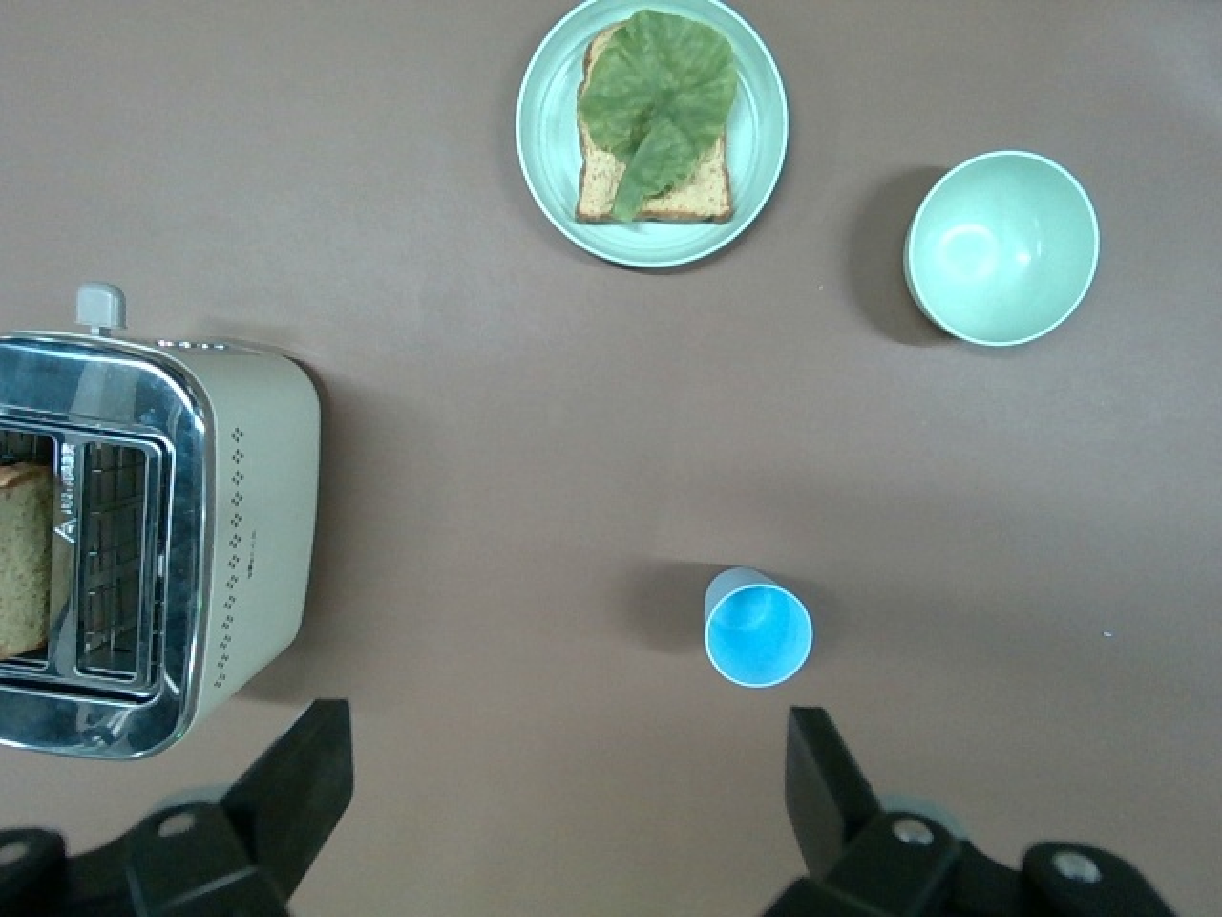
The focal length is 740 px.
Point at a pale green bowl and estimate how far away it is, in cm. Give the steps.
Location: (1001, 247)
Opposite edges: (1001, 151), (1001, 346)
Apparent size = 346 - 151 = 195 px
True size: about 13.7 cm
Depth = focal length * true size / apparent size = 740 * 13.7 / 195 = 52.0 cm
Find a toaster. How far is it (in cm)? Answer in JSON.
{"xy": [153, 545], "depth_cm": 42.0}
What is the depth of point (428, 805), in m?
0.636
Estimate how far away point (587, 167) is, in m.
0.549
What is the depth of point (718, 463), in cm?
59.7
